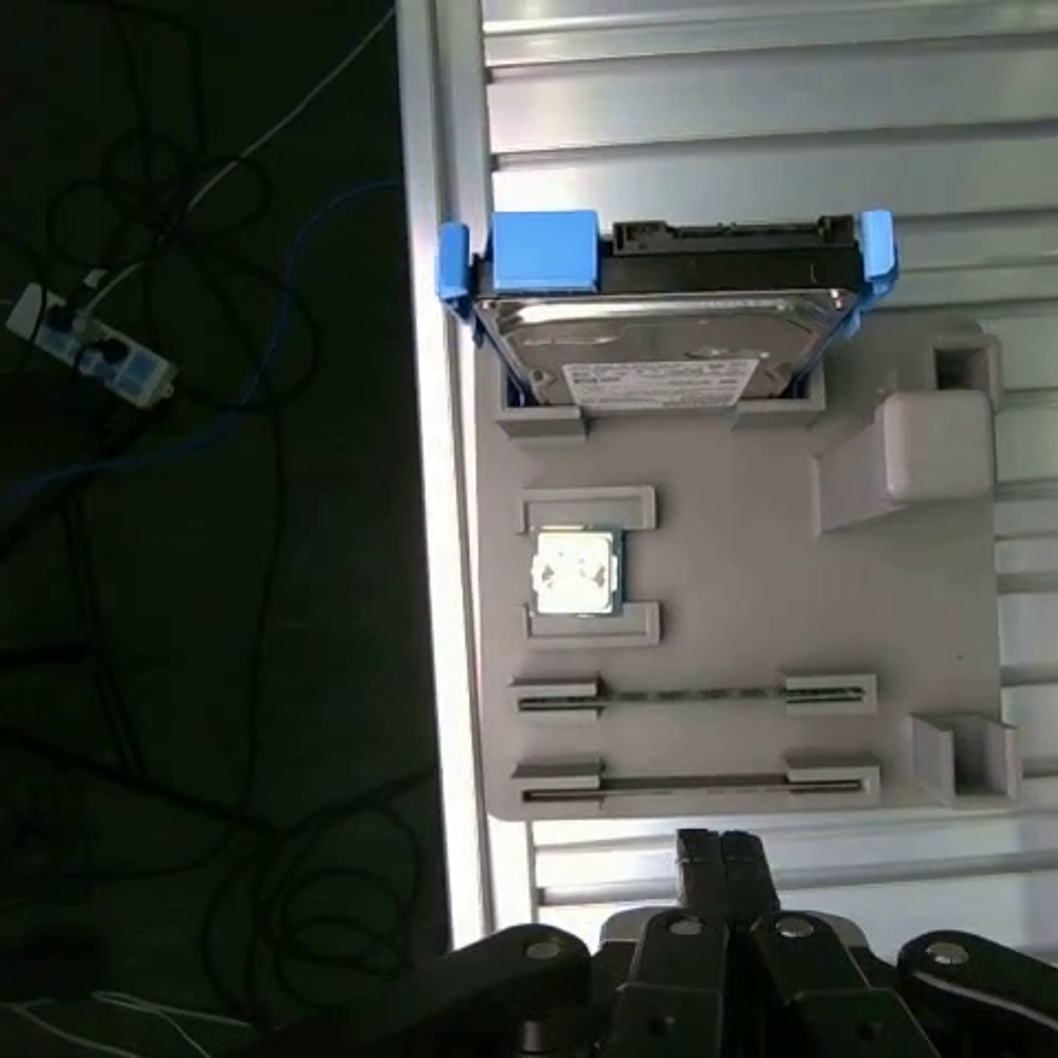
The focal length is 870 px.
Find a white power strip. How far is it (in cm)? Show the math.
Location: (93, 349)
Edge pixels: (16, 304), (170, 395)
Span in the image = sqrt((170 - 16)^2 + (395 - 304)^2) = 179 px
Physical span: about 24.2 cm
Distance from the camera = focal length * physical span / span in the image = 870 * 24.2 / 179 = 117.6 cm
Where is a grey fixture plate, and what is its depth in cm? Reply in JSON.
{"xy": [732, 552], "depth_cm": 36.7}
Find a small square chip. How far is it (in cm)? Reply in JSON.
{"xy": [583, 576], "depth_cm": 35.4}
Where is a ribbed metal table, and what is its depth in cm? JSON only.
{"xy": [823, 111], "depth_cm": 38.1}
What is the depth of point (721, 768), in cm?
36.5
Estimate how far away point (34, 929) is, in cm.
119.4
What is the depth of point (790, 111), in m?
0.38
